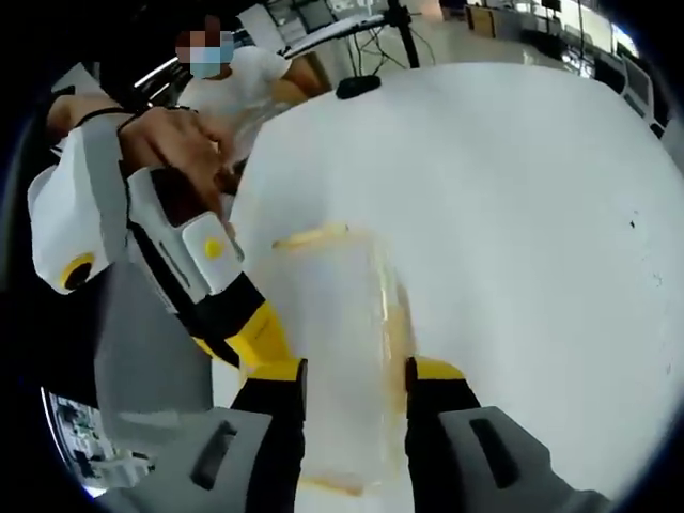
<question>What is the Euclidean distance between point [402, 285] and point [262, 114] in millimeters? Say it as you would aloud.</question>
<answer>nine hundred twelve millimetres</answer>
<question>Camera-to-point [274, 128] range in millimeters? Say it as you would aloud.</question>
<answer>four hundred forty-seven millimetres</answer>
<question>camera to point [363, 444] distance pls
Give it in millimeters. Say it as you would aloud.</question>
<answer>one hundred fifty-one millimetres</answer>
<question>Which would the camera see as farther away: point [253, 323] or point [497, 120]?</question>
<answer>point [497, 120]</answer>
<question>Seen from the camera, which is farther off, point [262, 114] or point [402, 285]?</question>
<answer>point [262, 114]</answer>
